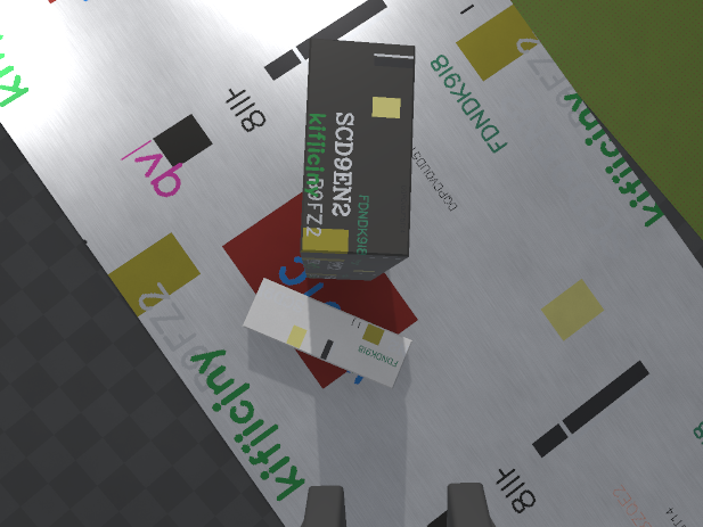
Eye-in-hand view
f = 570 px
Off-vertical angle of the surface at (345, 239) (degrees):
90
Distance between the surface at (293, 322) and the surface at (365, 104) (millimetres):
147
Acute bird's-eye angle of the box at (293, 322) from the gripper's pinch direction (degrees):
25
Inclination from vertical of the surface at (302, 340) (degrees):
90
